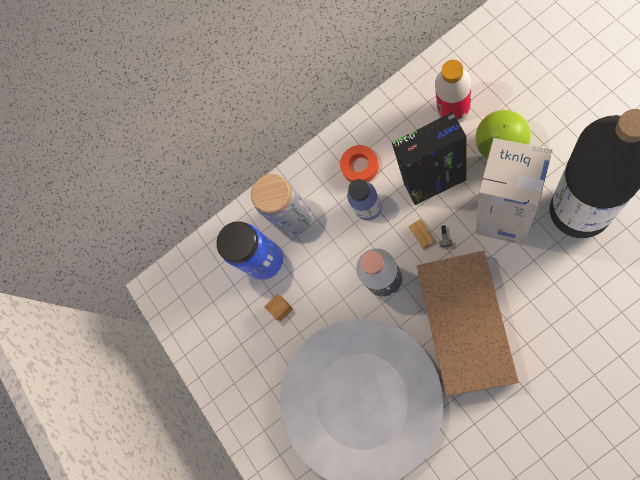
A string stretched from the bottle at (364, 199) to the surface at (418, 383) would measure 279 mm.
A string stretched from the plate at (361, 401) to the surface at (363, 401) would measure 3 mm.
A string stretched from the block at (421, 234) to the surface at (547, 258) would measure 186 mm.
A string stretched from the surface at (290, 126) to the surface at (208, 7) would measure 495 mm.
A string stretched from the surface at (348, 345) to the surface at (315, 465) would measure 179 mm.
